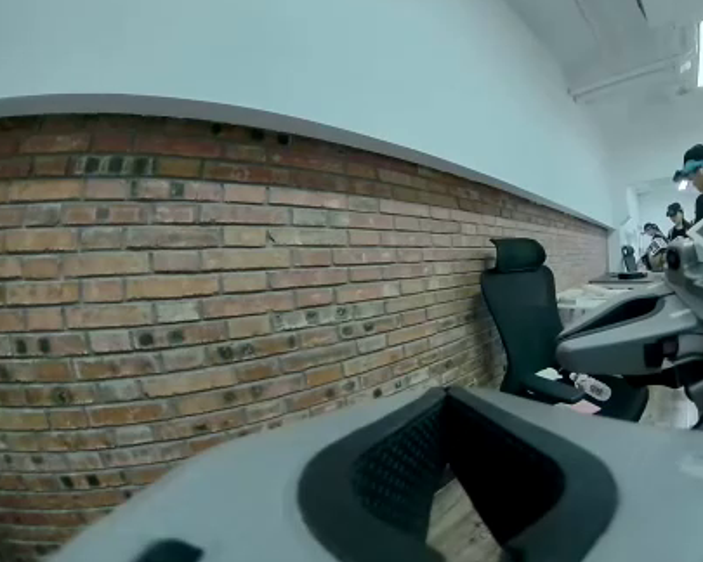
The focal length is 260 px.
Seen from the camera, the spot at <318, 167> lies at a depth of 80 cm.
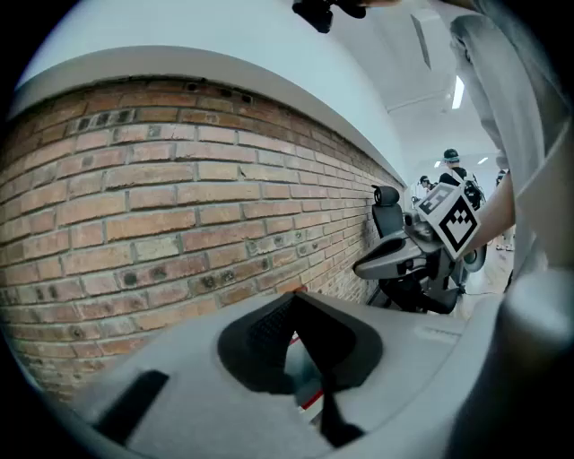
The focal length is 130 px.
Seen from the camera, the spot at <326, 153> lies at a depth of 65 cm.
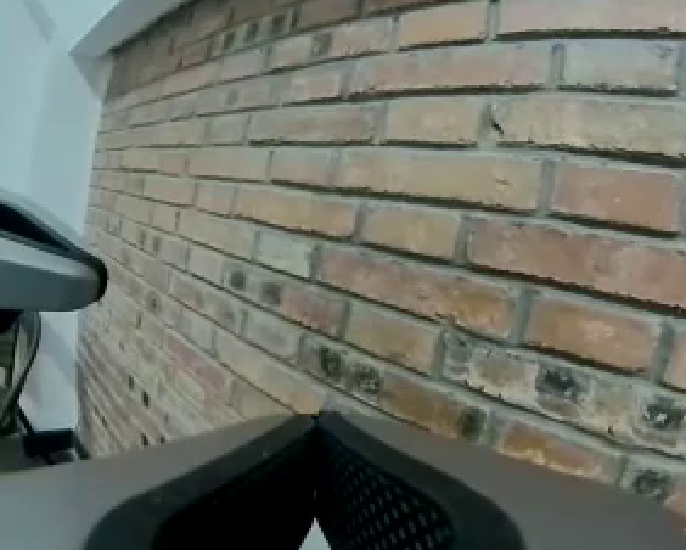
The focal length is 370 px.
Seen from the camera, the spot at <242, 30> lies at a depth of 56 cm.
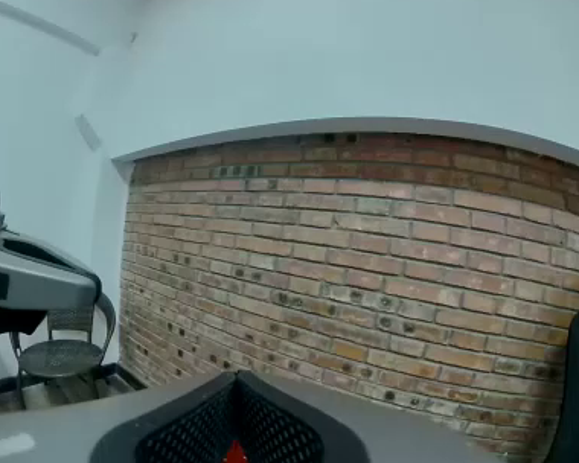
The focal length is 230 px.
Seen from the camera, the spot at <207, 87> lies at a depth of 85 cm.
